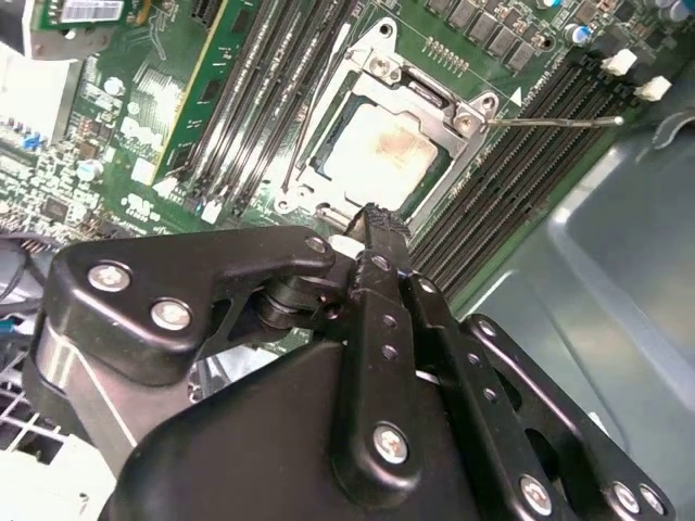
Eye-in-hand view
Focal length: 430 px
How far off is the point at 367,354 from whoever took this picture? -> About 7.9 cm.
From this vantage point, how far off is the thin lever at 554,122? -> About 19.4 cm.
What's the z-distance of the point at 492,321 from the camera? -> About 12.6 cm.
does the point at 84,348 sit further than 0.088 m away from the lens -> Nope.
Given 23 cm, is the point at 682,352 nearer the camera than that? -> Yep.
